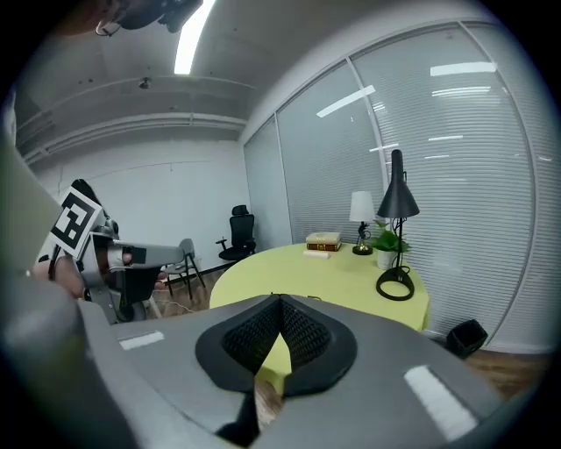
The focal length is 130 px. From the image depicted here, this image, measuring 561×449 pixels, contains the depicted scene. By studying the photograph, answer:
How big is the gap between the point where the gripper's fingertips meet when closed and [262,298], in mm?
11

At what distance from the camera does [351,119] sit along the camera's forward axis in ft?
2.71

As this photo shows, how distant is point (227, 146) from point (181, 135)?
0.94m

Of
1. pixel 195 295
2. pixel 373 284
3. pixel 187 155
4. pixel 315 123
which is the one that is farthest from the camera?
pixel 187 155

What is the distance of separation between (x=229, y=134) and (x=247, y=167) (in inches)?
35.81

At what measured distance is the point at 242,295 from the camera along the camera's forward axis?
49.9cm

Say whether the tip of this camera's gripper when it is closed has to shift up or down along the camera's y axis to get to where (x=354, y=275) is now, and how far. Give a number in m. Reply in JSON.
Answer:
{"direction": "down", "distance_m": 0.163}

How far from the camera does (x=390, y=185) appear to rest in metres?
0.37

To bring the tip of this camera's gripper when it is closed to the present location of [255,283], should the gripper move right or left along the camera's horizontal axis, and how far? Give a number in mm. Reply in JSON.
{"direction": "left", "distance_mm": 108}

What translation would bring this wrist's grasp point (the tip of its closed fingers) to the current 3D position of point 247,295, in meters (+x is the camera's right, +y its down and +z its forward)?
(-0.126, 0.228, 0.390)

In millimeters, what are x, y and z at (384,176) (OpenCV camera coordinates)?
(734, -356, 759)

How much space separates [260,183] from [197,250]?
1.65m

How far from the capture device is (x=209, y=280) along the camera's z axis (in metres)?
2.05

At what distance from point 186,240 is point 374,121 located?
2.67 metres

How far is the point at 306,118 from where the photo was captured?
1155 mm

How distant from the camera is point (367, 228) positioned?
30.65 inches

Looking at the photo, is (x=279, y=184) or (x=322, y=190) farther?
(x=279, y=184)

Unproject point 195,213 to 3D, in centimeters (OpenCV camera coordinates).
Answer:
(-152.4, -24.3, 212.6)

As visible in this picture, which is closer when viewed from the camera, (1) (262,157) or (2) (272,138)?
(2) (272,138)

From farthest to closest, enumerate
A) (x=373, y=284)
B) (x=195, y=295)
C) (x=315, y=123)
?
(x=195, y=295)
(x=315, y=123)
(x=373, y=284)

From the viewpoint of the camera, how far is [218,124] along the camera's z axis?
1.90m

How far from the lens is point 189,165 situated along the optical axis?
200.9 centimetres

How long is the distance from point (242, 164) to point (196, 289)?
8.056ft

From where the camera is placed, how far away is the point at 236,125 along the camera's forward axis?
6.845ft

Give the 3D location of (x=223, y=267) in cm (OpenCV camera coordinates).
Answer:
(-112.7, 80.6, 243.6)

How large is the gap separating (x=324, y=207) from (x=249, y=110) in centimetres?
235.6

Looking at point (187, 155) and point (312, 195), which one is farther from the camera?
point (187, 155)
